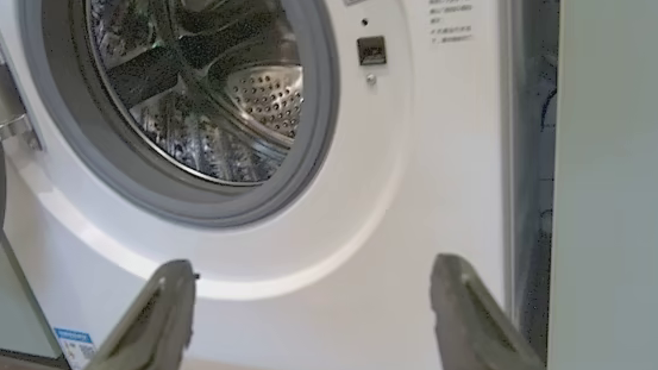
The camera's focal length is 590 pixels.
Q: Depth reading at the spot at (x=313, y=358)? Answer in m. Digits only.
A: 0.627
Q: How much more remote from the camera is the drum near (x=195, y=45) than the spot at (x=327, y=353)? Answer in m. Digits only.
A: 0.113
Q: Which is farther from the spot the photo was taken from, the spot at (x=35, y=49) or the spot at (x=500, y=111)?
A: spot at (x=35, y=49)
Q: what is distance of the spot at (x=204, y=224) to the camera
Answer in m. Digits only.
A: 0.612
Q: Let me know the depth of the spot at (x=633, y=298). Answer in m. Digits only.
A: 0.473
Q: What depth does the camera see the spot at (x=392, y=276) at? Answer in m. Digits only.
A: 0.536
Q: Please determine how far apart the spot at (x=392, y=276) and the drum near (x=195, y=45) are. Answer in m. Digits only.
A: 0.395
